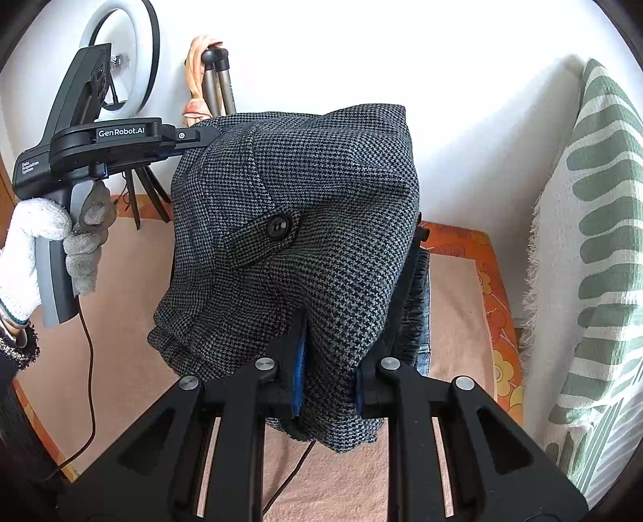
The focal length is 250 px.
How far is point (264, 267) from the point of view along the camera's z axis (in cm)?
13.9

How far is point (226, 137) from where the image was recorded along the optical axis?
0.165 meters

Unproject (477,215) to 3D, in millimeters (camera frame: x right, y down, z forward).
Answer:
(281, -72, 391)

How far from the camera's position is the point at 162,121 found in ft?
1.181

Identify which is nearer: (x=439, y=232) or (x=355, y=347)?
(x=355, y=347)

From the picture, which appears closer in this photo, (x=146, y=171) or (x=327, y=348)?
(x=327, y=348)

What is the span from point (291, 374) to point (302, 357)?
0.011 meters

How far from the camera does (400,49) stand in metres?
0.230

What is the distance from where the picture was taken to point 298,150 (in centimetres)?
13.3

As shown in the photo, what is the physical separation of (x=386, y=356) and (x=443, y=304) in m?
0.268

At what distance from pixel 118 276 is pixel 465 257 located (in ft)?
2.022

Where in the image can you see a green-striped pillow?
(595, 241)

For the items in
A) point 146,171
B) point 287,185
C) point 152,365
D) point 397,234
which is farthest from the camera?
point 146,171

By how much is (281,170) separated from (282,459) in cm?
25.9

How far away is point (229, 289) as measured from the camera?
14.8 cm

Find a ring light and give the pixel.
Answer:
[121, 60]

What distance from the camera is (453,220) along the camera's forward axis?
412 millimetres

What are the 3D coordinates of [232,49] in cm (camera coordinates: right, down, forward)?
(-13.4, -30.4, 25.6)

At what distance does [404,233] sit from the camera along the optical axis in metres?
0.105
